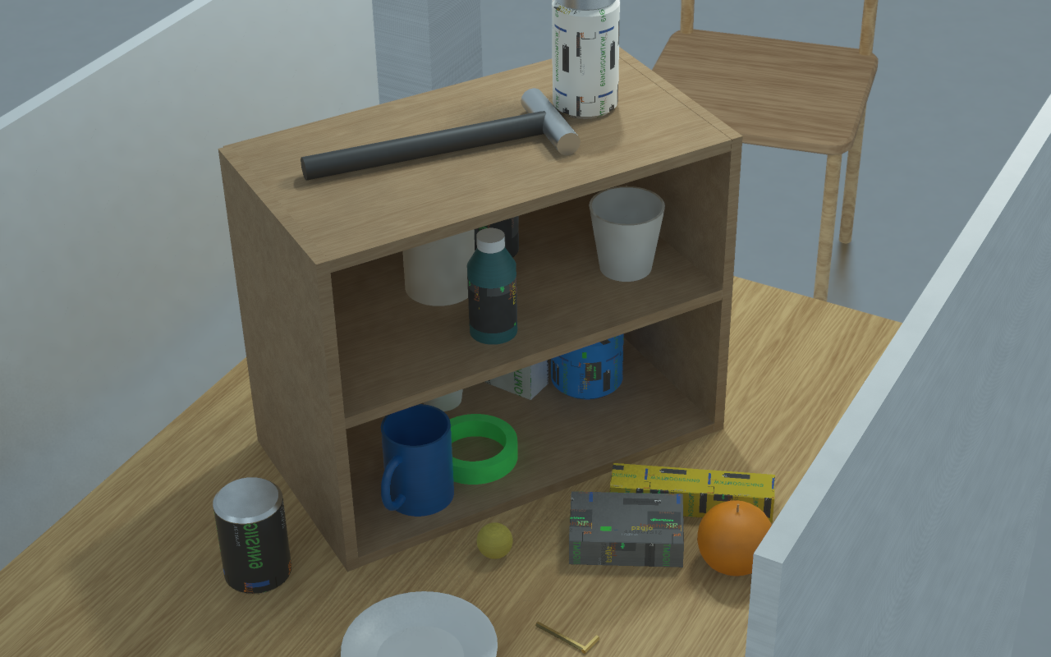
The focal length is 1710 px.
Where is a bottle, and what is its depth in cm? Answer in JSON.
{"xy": [492, 290], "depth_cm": 183.5}
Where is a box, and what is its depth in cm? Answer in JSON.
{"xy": [696, 486], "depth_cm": 194.1}
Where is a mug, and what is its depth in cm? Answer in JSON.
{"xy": [416, 466], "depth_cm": 189.8}
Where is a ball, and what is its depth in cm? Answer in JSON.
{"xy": [494, 540], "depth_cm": 187.7}
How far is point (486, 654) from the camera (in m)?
1.76
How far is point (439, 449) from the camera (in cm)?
189.9
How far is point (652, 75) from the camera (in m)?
1.97
